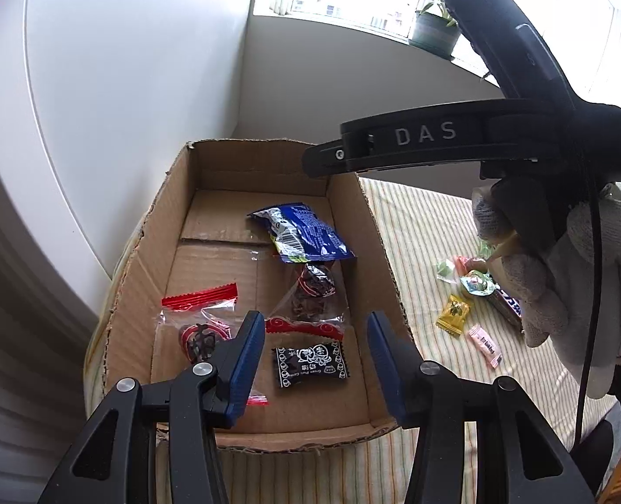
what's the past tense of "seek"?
Sought
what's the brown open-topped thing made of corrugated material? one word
Box
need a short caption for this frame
Gripper over a box of snacks
Can you tell how far the pink packet at (x=486, y=346) is from the camera (centimetres)?
~21.2 cm
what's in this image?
A gripper with blue-tipped jaws is over an open box holding a few wrapped snacks, with more sweets lying on a striped cloth and a gloved hand at the right.
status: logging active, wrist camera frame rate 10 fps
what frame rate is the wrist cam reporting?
The wrist camera is reporting 10 fps.
